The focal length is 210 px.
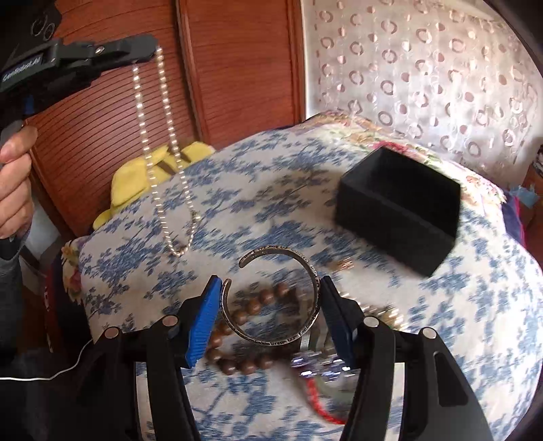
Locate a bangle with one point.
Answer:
(307, 325)

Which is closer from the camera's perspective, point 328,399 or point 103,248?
point 328,399

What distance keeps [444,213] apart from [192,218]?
332 mm

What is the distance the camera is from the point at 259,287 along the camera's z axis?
0.596 ft

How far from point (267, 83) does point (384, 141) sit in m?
0.741

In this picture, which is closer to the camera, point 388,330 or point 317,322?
point 388,330

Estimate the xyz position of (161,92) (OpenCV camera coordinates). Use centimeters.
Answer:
(-42.7, -53.6, 60.6)

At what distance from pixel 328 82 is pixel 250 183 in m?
2.126

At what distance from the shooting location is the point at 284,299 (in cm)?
17.1

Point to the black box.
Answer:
[400, 207]

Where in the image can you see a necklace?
(163, 142)

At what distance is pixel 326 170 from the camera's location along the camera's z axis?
306mm

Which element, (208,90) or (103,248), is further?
(208,90)

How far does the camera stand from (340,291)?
171mm

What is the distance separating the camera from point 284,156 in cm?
34.8

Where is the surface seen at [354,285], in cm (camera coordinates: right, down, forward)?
(7.6, 5.1, 17.3)

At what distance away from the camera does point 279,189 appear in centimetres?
28.0

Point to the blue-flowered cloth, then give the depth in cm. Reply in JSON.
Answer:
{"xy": [272, 190], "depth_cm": 28.0}

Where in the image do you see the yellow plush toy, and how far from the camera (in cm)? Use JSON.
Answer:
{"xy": [136, 179], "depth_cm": 46.7}

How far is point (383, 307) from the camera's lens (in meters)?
0.154

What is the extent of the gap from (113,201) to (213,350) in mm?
492

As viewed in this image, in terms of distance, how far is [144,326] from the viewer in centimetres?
15.5
